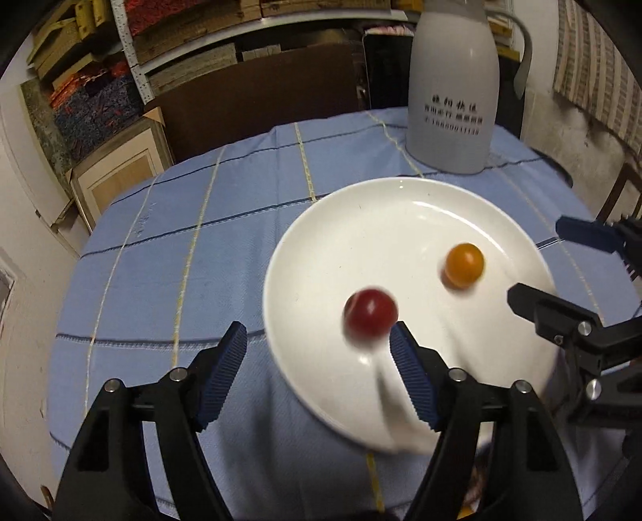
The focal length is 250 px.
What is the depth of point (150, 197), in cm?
38.2
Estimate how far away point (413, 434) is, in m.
0.119
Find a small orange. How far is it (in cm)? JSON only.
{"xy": [464, 261], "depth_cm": 17.0}
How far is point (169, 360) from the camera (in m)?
0.192
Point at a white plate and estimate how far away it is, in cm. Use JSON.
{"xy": [389, 234], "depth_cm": 23.8}
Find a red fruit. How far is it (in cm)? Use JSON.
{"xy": [371, 314], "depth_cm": 15.2}
